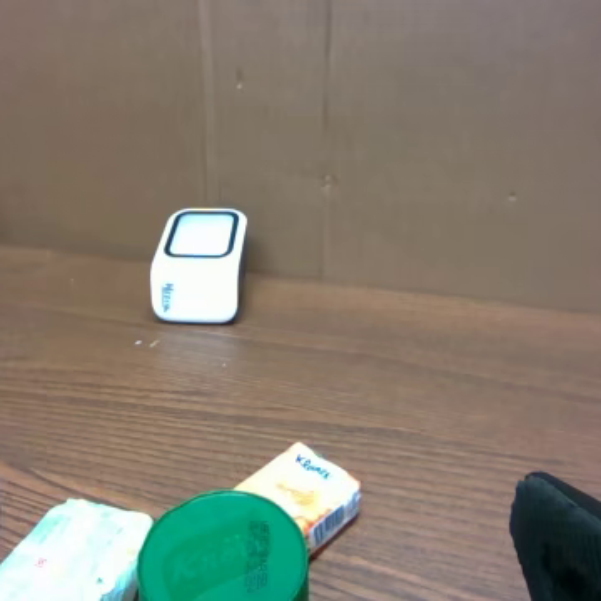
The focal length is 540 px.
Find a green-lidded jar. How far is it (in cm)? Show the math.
Pixel: (224, 553)
Endpoints: (144, 545), (304, 545)
Apparent size = 304 - 144 = 160 px
Physical size ≈ 6.2 cm
Depth = focal length · physical size / apparent size = 540 · 6.2 / 160 = 20.9 cm
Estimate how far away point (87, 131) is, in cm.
69.5
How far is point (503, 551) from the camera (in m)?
0.30
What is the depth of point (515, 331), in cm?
52.7
